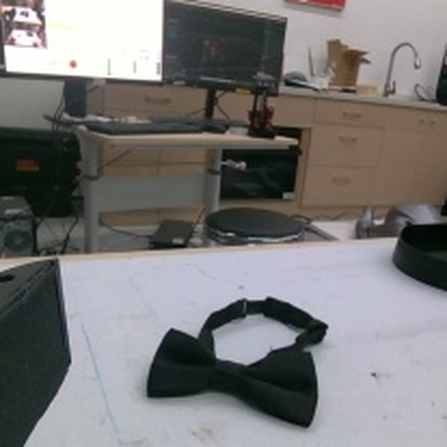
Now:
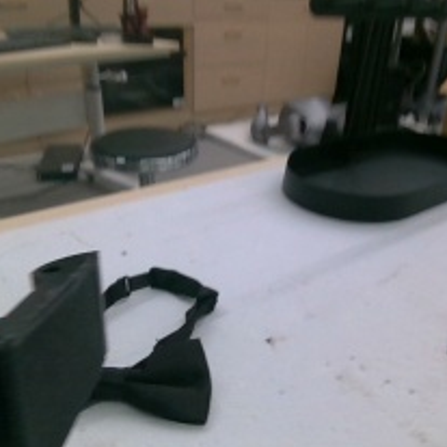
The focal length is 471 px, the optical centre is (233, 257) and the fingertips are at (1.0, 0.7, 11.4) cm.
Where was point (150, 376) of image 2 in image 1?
[263, 375]
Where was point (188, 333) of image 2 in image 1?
[300, 350]
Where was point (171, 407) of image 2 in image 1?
[281, 404]
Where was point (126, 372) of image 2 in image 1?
[242, 367]
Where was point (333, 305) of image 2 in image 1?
[441, 358]
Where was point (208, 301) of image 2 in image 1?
[318, 331]
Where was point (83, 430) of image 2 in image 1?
[197, 409]
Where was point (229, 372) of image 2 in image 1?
[334, 392]
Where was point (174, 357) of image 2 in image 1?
[286, 364]
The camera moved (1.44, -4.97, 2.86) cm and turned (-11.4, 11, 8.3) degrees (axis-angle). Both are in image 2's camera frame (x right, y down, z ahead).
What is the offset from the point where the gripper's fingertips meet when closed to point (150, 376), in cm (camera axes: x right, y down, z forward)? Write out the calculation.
In image 1: (263, 375)
Lens distortion: small
With the camera's turn undone = (263, 375) rotated by (11.4, -11, -8.3) degrees = (182, 280)
Parallax in y = 280 - 376 = -96 px
Pixels from centre = 280 - 257 = 23 px
Depth = (focal length * move down - pixels from centre * move ahead) / parallax = (471 * (-4.97) - 23 * 2.86) / (-96) = (-2340.87 - 65.78) / (-96) = -2406.65 / (-96) = 25.1 cm
Right of the camera = (x - centre x) * depth / focal length = (150 - 233) * 25.1 / 471 = -4.4 cm
Down from the camera = (y - centre y) * depth / focal length = (376 - 257) * 25.1 / 471 = 6.3 cm
From the fingertips = (right, down, depth) - fingertips = (-4.4, 6.3, 25.1) - (1.0, 0.7, 11.4) = (-5.4, 5.6, 13.7) cm
Would the fingertips close on that exact spot? no
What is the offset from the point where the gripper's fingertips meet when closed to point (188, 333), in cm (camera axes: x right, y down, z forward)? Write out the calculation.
In image 1: (300, 350)
Lens distortion: small
With the camera's turn undone = (300, 350) rotated by (11.4, -11, -8.3) degrees = (214, 251)
Parallax in y = 251 - 333 = -82 px
Pixels from centre = 251 - 257 = -6 px
Depth = (focal length * move down - pixels from centre * move ahead) / parallax = (471 * (-4.97) - (-6) * 2.86) / (-82) = (-2340.87 - (-17.16)) / (-82) = -2323.71 / (-82) = 28.3 cm
Right of the camera = (x - centre x) * depth / focal length = (188 - 233) * 28.3 / 471 = -2.7 cm
Down from the camera = (y - centre y) * depth / focal length = (333 - 257) * 28.3 / 471 = 4.6 cm
From the fingertips = (right, down, depth) - fingertips = (-2.7, 4.6, 28.3) - (1.0, 0.7, 11.4) = (-3.7, 3.9, 16.9) cm
Would the fingertips close on that exact spot? no
